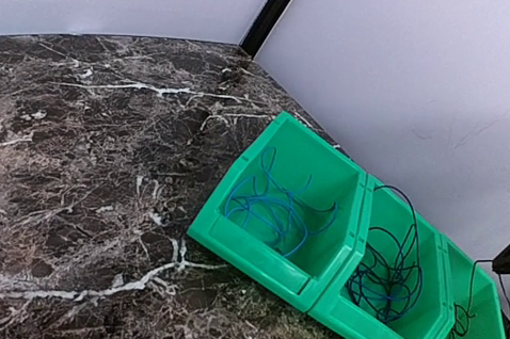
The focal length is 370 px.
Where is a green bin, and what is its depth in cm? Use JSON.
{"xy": [304, 164], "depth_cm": 41.1}
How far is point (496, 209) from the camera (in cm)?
52.7
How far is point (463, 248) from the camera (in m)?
0.576
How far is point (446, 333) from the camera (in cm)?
29.6
